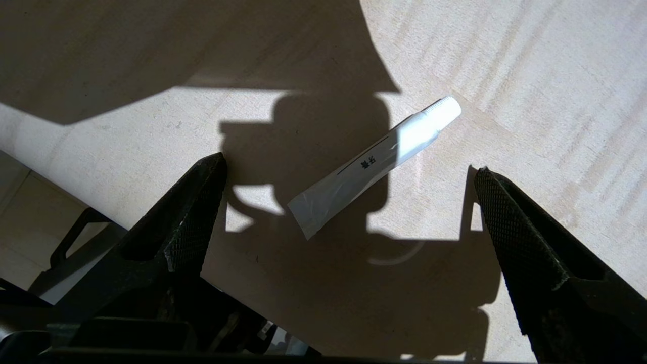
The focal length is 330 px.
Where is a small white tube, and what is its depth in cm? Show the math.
Position in the image: (374, 165)
Edges: (297, 222), (454, 98)
Apparent span = sqrt((454 - 297)^2 + (222 - 98)^2) = 200 px
Physical span ≈ 7.4 cm
Depth = focal length * physical span / apparent span = 330 * 7.4 / 200 = 12.2 cm
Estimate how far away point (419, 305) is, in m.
0.138
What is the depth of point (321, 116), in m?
0.126
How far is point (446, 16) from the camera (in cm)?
12.4
